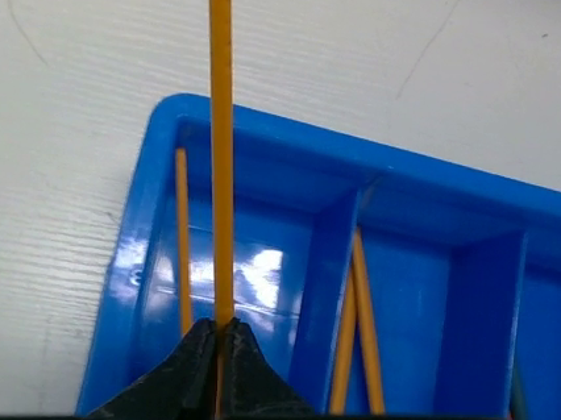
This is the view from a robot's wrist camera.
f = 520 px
Q1. Is the thin orange stick near column 179, row 163 on the left or right of the gripper as seen in the photo?
(A) right
(B) left
A1. B

Q2. Distance from the jaw tips to the thin orange stick near column 179, row 163 along the approach axis?
(A) 8.5 cm
(B) 5.0 cm
A2. A

